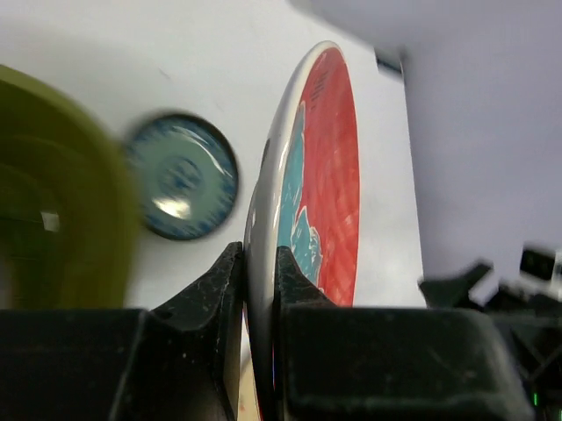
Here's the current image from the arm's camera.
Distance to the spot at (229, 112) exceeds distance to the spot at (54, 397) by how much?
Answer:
Approximately 42.3 cm.
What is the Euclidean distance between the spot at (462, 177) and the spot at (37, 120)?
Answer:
Approximately 77.5 cm.
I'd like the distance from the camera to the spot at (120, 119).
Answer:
Approximately 36.0 cm.
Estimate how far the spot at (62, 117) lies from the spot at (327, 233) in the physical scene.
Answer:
Approximately 18.2 cm.
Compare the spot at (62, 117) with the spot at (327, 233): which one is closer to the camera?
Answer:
The spot at (62, 117).
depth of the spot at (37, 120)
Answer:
Approximately 18.7 cm.
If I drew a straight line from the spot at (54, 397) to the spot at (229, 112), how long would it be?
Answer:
Approximately 45.1 cm.
